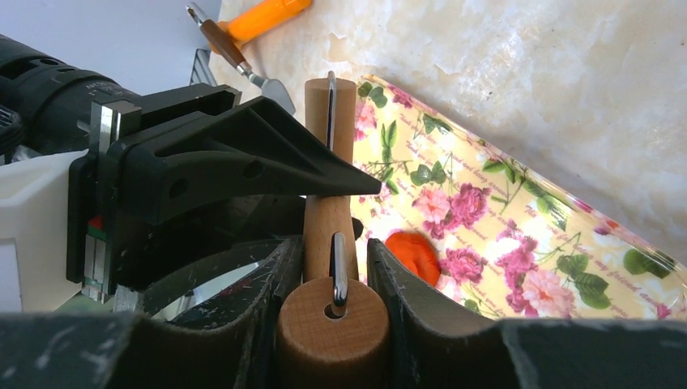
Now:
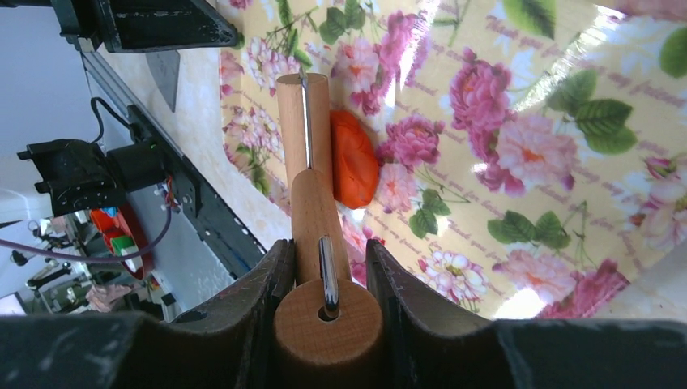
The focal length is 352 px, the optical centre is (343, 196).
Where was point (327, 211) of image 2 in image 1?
hidden
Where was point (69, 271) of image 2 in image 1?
hidden
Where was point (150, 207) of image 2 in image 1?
hidden
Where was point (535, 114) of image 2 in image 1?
[549, 271]
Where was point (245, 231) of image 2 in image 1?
hidden
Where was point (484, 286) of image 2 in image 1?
hidden
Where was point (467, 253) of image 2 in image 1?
hidden
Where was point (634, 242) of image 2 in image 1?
hidden
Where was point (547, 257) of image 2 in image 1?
hidden
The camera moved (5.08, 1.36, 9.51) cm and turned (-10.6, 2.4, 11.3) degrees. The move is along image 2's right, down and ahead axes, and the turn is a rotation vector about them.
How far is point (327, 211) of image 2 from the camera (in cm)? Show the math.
Match in image 1: hidden, so can't triangulate
Depth by eye: about 16.3 cm
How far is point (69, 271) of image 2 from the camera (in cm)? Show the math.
Match in image 1: hidden, so can't triangulate
Depth by eye: about 267.2 cm
